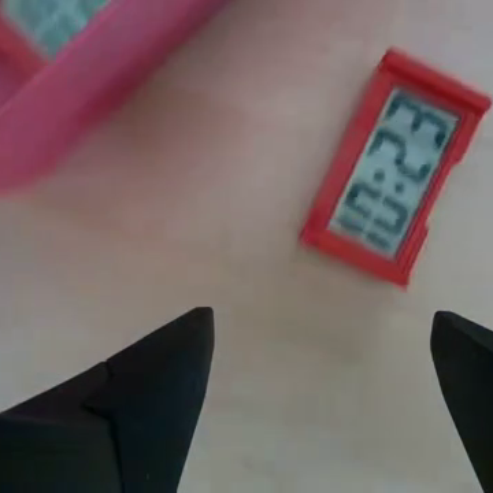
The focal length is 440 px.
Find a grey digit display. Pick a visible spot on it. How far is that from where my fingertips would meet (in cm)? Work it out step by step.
Where the fingertips would meet: at (320, 328), depth ≈ 11.0 cm
Grey digit display: at (410, 136), depth ≈ 13.9 cm
Forward = object depth - fingertip depth = 13.9 - 11.0 = 2.9 cm
Right of the fingertips ≈ 3.1 cm
Down from the fingertips ≈ -5.5 cm
Total distance = sqrt(forward^2 + right^2 + down^2) = sqrt(2.9^2 + 3.1^2 + (-5.5)^2) = 6.9 cm
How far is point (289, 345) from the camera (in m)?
0.144
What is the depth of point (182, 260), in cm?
14.3
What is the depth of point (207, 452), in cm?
14.4
